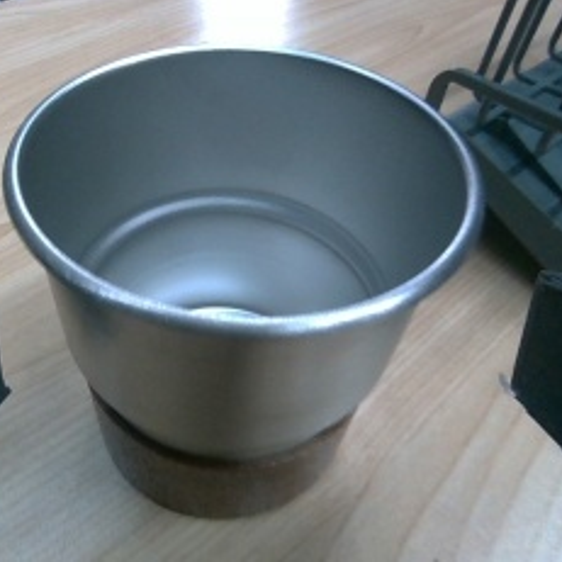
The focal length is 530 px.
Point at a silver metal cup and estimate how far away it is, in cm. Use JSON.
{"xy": [244, 193], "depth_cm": 13.7}
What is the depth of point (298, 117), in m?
0.12
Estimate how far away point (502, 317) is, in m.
0.17
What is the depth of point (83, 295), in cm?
7.1
